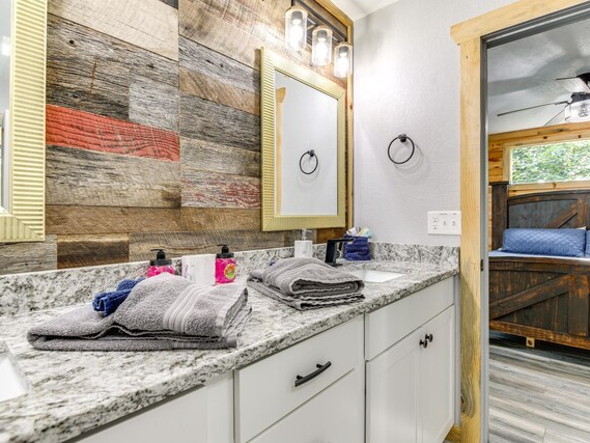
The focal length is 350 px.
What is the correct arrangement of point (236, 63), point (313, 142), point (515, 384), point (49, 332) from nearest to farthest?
point (49, 332), point (236, 63), point (313, 142), point (515, 384)

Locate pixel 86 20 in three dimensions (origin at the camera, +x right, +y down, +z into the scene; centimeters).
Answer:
(-61, -59, 101)

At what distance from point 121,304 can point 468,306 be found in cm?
158

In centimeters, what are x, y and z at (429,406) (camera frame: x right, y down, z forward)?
(57, 78, 147)

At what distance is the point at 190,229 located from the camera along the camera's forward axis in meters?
1.28

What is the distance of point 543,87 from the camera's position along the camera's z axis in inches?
134

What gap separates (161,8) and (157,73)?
226 mm

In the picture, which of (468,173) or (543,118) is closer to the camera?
(468,173)

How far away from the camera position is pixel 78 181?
996 millimetres

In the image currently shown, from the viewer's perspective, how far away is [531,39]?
252 cm

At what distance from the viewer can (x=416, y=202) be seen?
1877mm

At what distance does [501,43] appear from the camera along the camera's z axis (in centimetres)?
171

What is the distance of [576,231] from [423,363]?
278 centimetres

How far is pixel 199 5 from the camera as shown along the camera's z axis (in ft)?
4.28

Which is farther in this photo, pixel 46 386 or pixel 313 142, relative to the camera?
pixel 313 142

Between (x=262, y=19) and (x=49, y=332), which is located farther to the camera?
(x=262, y=19)

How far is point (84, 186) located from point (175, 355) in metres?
0.64

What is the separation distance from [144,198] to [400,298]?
0.93 meters

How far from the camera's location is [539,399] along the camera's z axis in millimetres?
2151

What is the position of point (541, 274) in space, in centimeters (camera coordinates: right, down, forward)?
(206, 44, 291)

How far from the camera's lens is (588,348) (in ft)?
8.84

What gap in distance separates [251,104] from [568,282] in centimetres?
288

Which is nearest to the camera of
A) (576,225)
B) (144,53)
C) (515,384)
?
(144,53)
